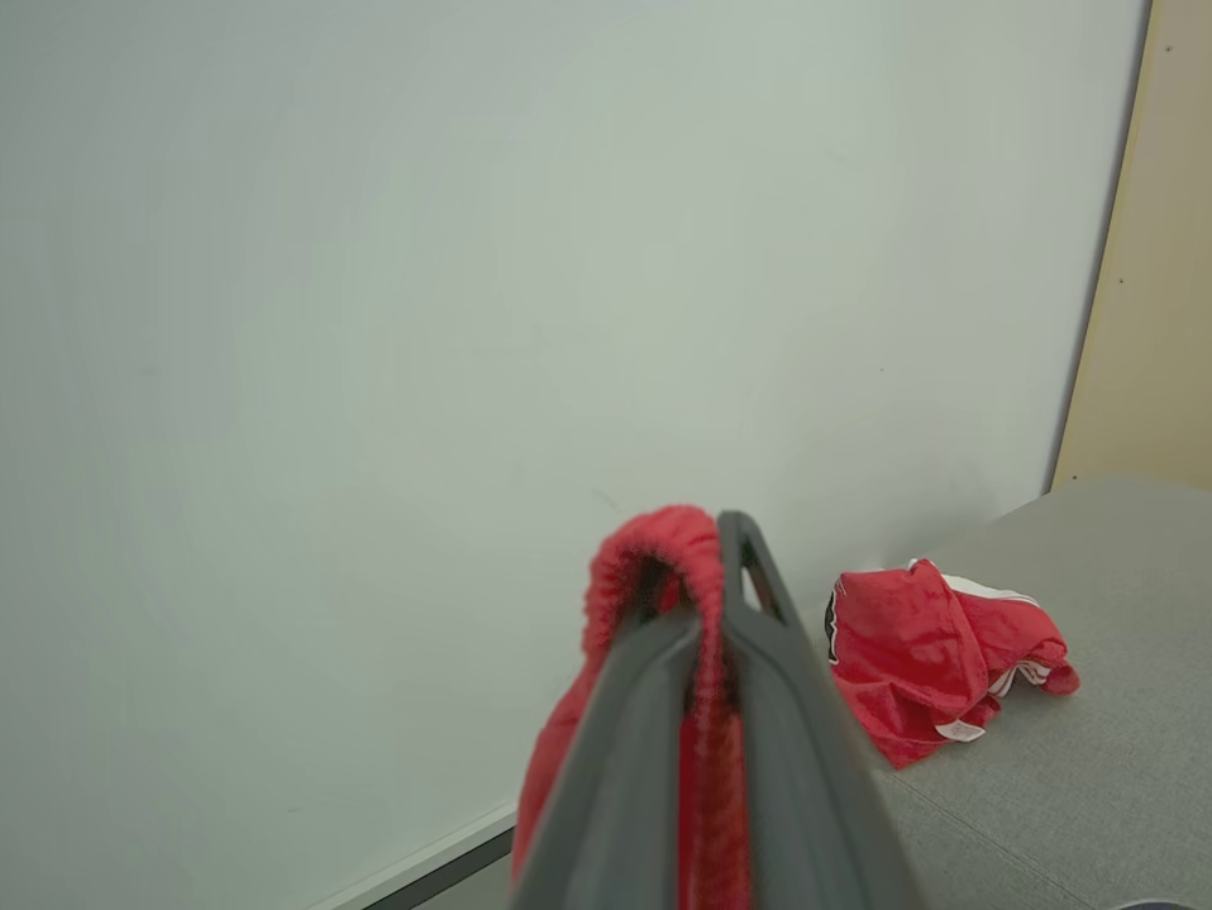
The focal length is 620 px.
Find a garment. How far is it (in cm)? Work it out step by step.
Location: (938, 637)
Opposite edges: (906, 569), (983, 732)
Apparent size = √((983 − 906)² + (732 − 569)²) = 180 px
Actual size ≈ 14.1 cm
Depth = focal length × actual size ÷ apparent size = 620 × 14.1 ÷ 180 = 48.6 cm
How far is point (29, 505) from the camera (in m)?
0.397
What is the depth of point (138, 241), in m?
0.405
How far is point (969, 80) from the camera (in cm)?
96.8
